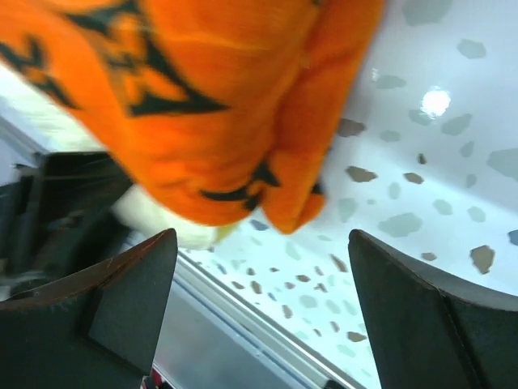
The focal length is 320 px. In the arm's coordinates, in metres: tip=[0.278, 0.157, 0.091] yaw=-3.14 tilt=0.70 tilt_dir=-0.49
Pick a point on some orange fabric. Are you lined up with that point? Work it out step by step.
Orange fabric: at (213, 97)
Going straight down, the gripper lands at: (341, 171)
Gap right in the picture ≈ -0.023 m
Gap up in the picture ≈ 0.061 m
Picture right, in the arm's axes = (cos(yaw), sin(yaw)) = (cos(-3.14), sin(-3.14)) = (-1.000, -0.002)
Picture up, in the arm's axes = (-sin(yaw), cos(yaw)) = (0.002, -1.000)
Move = gap right · picture right + gap up · picture up = -0.023 · (-1.000, -0.002) + 0.061 · (0.002, -1.000) = (0.023, -0.061) m
Goal = tip + move = (0.278, 0.157) + (0.023, -0.061) = (0.301, 0.096) m
Distance to move = √(0.023² + (-0.061)²) = 0.065 m
Lined up (within 0.02 m)? 0.065 ≥ 0.02, so no
